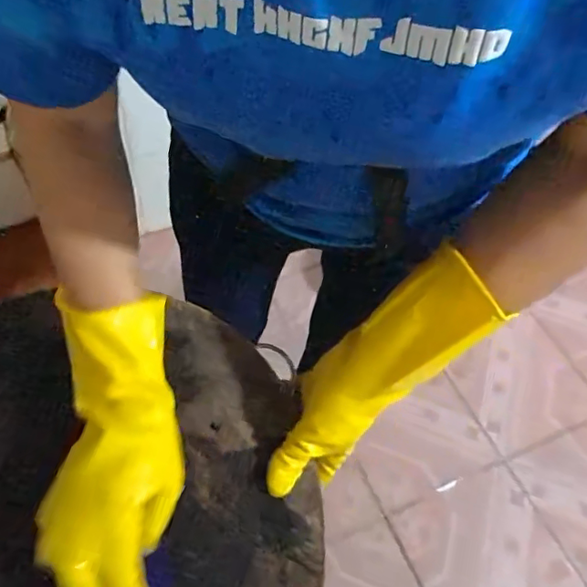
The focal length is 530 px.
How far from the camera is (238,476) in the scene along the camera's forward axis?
46.3 cm

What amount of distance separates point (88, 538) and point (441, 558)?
38.61 inches

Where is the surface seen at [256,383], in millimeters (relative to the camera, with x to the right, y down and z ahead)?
(-40, 81, 500)

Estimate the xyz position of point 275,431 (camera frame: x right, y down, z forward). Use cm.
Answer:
(-2.2, 11.8, 48.1)

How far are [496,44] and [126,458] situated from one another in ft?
1.11

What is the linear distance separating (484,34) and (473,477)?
1.20 meters

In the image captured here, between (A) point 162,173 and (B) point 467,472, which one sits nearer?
(A) point 162,173

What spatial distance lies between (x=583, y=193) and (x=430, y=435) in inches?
38.91

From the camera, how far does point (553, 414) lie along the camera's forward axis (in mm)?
1374

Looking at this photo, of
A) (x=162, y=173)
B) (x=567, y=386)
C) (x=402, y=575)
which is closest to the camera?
(x=162, y=173)

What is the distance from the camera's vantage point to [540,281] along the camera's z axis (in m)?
0.38

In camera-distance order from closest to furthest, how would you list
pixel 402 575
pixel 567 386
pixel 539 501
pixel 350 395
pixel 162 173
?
pixel 350 395 < pixel 162 173 < pixel 402 575 < pixel 539 501 < pixel 567 386

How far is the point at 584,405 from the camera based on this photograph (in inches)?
55.08

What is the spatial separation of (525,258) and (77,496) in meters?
0.35

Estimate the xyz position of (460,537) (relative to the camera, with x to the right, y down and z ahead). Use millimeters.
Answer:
(323, 488, 1193)

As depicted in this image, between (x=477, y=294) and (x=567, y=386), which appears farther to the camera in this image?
(x=567, y=386)

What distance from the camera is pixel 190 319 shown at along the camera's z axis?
52.2 centimetres

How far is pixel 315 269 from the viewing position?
4.652 feet

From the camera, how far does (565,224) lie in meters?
0.36

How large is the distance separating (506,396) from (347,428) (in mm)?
1023

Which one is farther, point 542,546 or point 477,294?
point 542,546

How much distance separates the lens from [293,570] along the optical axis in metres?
0.43

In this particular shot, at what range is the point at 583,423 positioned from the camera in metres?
1.38
